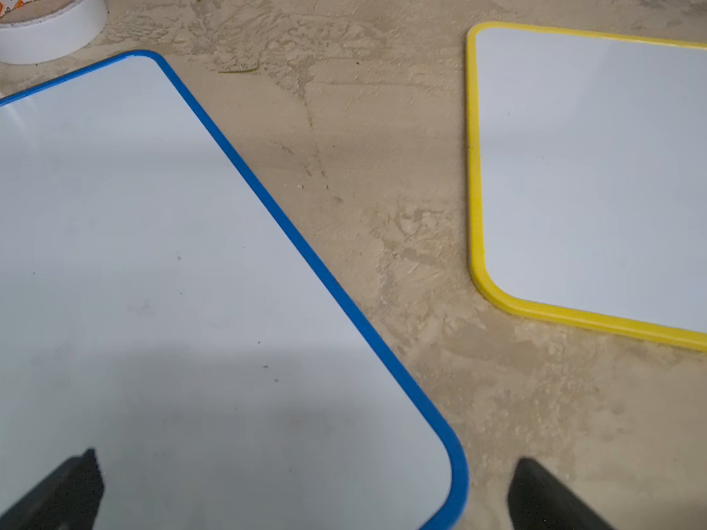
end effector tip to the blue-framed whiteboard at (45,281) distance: 15.2 centimetres
